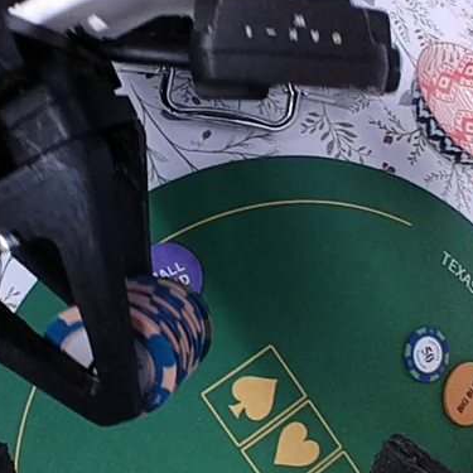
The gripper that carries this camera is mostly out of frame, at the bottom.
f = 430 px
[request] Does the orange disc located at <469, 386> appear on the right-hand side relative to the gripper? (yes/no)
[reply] yes
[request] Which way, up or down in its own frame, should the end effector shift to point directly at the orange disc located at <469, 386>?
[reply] You'd move down.
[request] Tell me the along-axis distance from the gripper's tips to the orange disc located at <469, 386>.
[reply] Roughly 0.134 m ahead of the tips.
